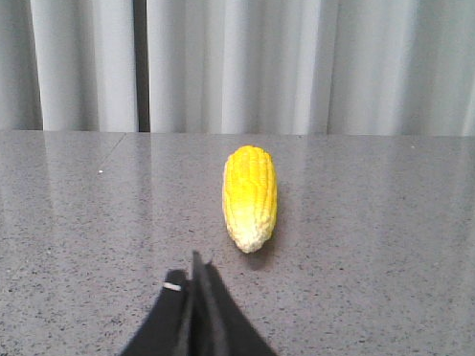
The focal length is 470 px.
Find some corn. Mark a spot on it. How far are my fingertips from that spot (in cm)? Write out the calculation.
Where the fingertips would meet: pixel (197, 303), depth: about 11.7 cm
Corn: pixel (251, 196), depth: about 38.0 cm
Forward = object depth - fingertip depth = 38.0 - 11.7 = 26.3 cm
Right of the fingertips: about 5.0 cm
Down from the fingertips: about -1.4 cm
Distance = sqrt(forward^2 + right^2 + down^2) = sqrt(26.3^2 + 5.0^2 + (-1.4)^2) = 26.8 cm
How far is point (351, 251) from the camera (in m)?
0.378
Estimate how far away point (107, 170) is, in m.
0.573
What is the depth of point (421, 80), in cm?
72.7
